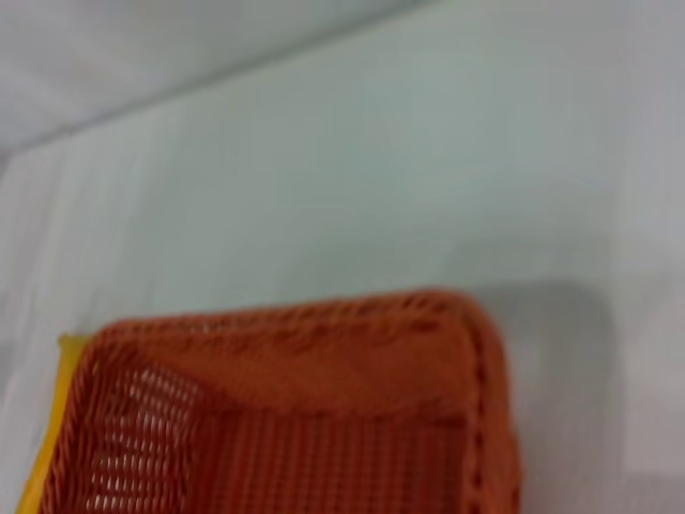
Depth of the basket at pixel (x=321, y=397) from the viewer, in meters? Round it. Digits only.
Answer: 0.35
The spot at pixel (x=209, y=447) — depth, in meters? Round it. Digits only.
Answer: 0.39
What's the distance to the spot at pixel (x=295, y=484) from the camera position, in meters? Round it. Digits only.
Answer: 0.35
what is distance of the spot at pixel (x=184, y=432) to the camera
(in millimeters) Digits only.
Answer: 387
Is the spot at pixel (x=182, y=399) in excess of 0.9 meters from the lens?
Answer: no
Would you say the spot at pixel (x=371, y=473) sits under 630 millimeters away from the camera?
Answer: yes
